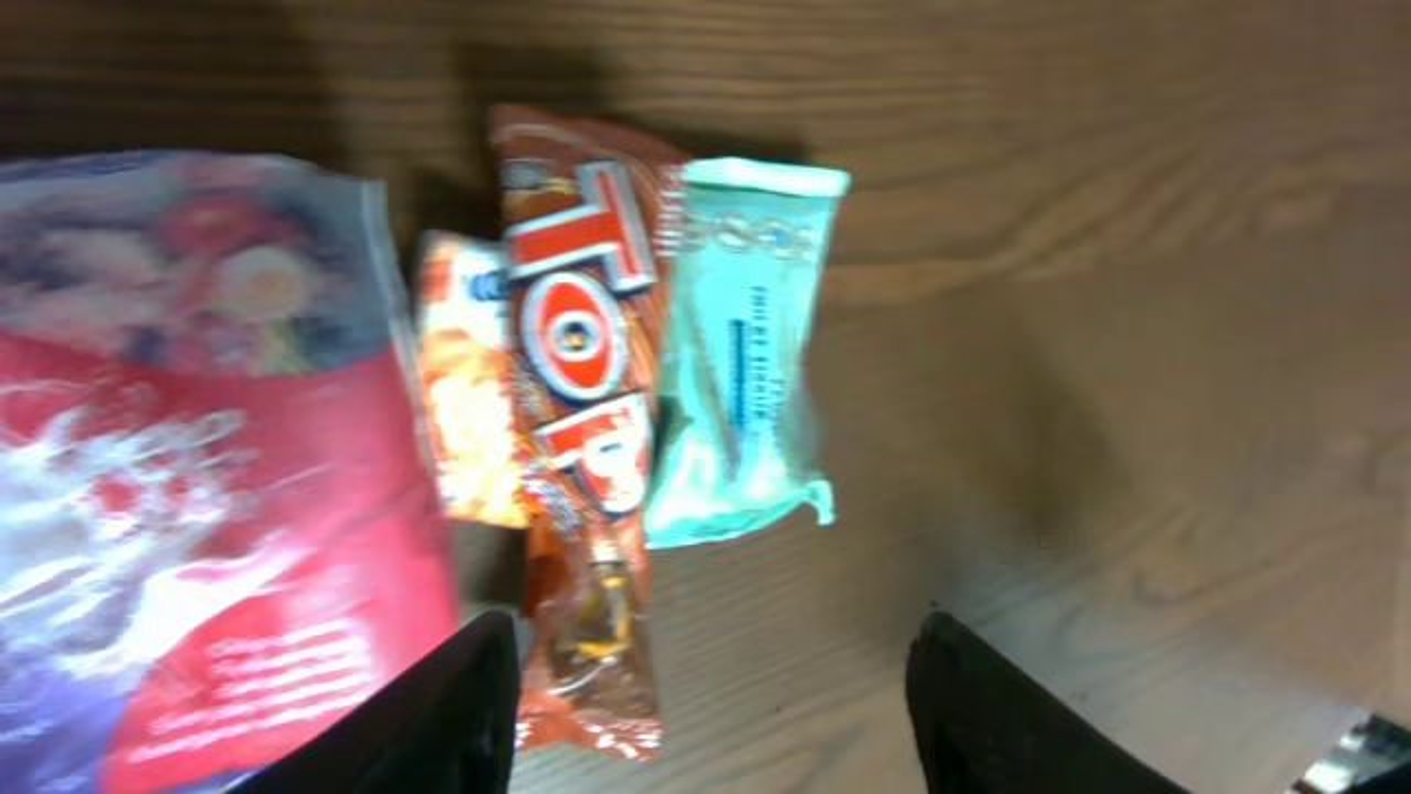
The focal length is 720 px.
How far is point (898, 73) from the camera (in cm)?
28.4
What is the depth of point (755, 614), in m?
0.28
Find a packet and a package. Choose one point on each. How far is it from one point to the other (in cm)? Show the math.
Packet: pixel (585, 168), depth ≈ 17.7 cm
Package: pixel (737, 470), depth ≈ 22.2 cm
Difference in the image plane ≈ 8.8 cm
Depth difference = 22.2 - 17.7 = 4.5 cm
Total distance = √(difference in the image plane² + depth difference²) = √(8.8² + 4.5²) = 9.9 cm
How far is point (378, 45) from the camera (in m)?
0.19
